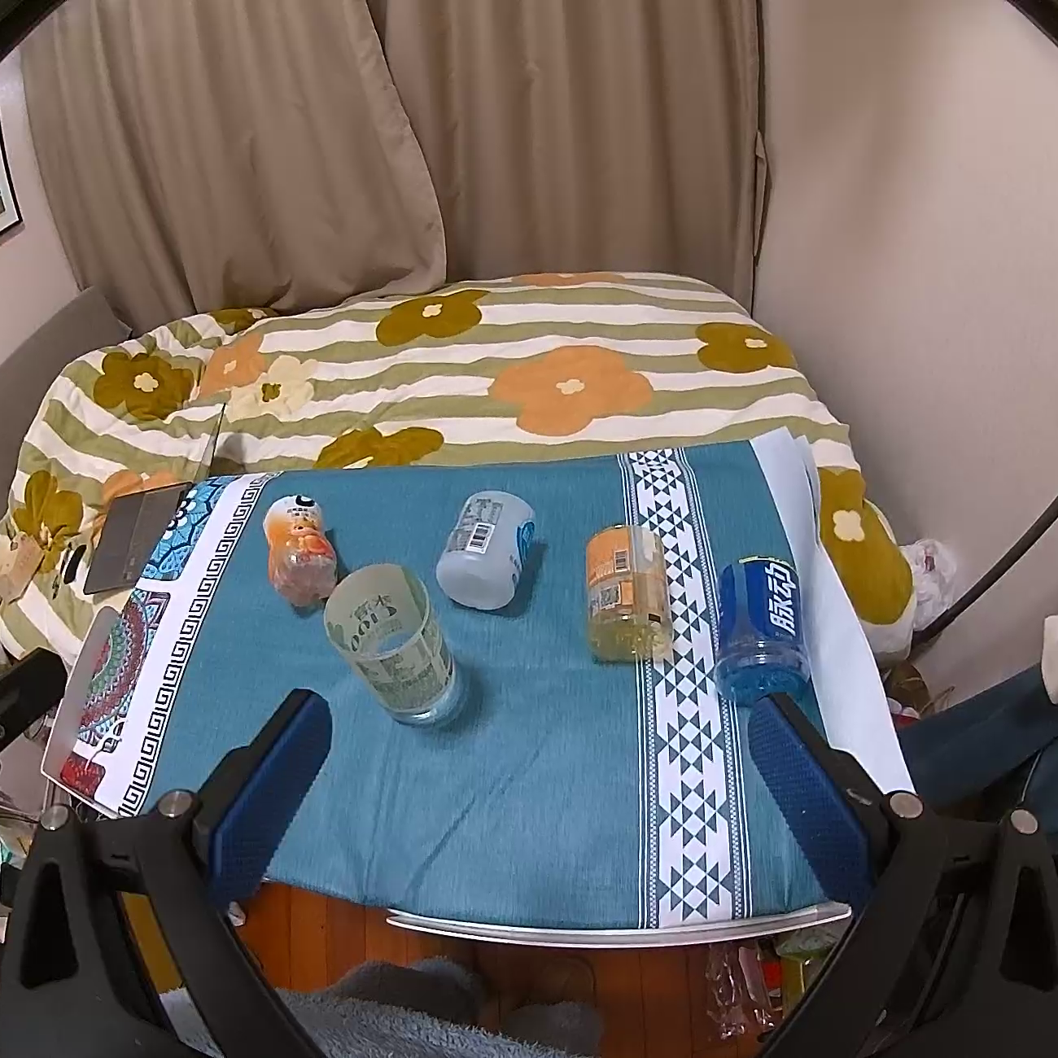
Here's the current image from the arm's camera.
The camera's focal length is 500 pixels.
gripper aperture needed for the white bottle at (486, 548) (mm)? The real width of the white bottle at (486, 548) is roughly 58 mm.
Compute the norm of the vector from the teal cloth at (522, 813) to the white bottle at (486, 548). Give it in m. From the teal cloth at (522, 813) to the white bottle at (486, 548) it is 0.183 m.
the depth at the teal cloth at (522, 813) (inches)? Along the camera's viewing axis, the teal cloth at (522, 813) is 11.4 in out.
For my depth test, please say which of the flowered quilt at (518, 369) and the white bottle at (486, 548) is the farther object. Checking the flowered quilt at (518, 369) against the white bottle at (486, 548), the farther from the camera turns out to be the flowered quilt.
